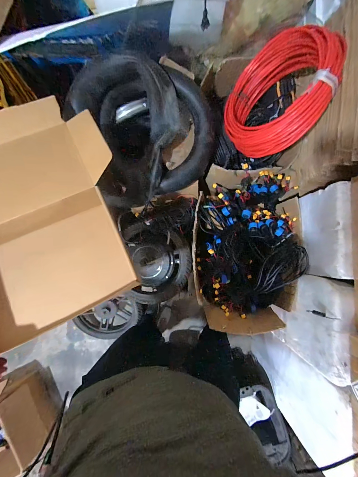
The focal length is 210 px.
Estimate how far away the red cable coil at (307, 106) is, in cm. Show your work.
Opposite edges: (327, 28), (239, 152)
Real size ≈ 50.8 cm
Apparent size = √((327 − 239)² + (152 − 28)²) = 152 px
Depth = focal length × real size / apparent size = 210 × 50.8 / 152 = 70.2 cm
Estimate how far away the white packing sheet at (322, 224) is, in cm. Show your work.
Opposite edges: (333, 183), (336, 278)
Real size ≈ 31.0 cm
Apparent size = √((336 − 333)² + (278 − 183)²) = 95 px
Depth = focal length × real size / apparent size = 210 × 31.0 / 95 = 68.5 cm
